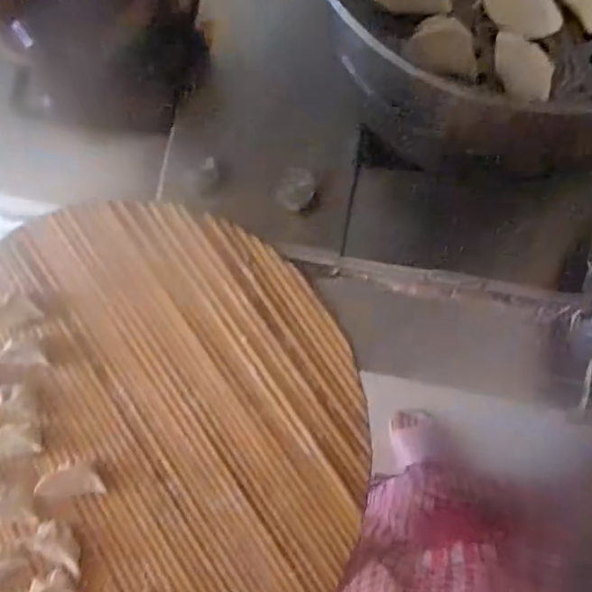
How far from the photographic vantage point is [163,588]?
49.6 centimetres

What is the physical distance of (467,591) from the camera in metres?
0.39

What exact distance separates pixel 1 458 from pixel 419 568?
0.42 metres

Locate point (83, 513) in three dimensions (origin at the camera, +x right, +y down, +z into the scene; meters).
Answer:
(-0.210, 0.216, 0.519)

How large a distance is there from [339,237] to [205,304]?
0.514 feet

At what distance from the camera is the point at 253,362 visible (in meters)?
0.54

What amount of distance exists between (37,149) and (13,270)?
169 millimetres

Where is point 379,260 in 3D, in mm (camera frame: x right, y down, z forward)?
(87, -35, 557)

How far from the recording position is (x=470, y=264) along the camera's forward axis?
0.55 metres

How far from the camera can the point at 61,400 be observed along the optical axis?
0.56 meters

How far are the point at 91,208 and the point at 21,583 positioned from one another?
378mm

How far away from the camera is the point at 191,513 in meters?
0.52

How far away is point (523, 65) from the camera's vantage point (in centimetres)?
38.8

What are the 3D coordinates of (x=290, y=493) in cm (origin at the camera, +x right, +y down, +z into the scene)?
(-0.6, 19.4, 51.3)

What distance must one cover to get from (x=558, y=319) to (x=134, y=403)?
1.438 ft

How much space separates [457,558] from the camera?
1.533 feet

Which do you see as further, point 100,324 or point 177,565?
point 100,324

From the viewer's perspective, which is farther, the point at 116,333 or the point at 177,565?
the point at 116,333

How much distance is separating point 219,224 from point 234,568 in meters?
0.34

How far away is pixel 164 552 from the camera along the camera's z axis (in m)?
0.51
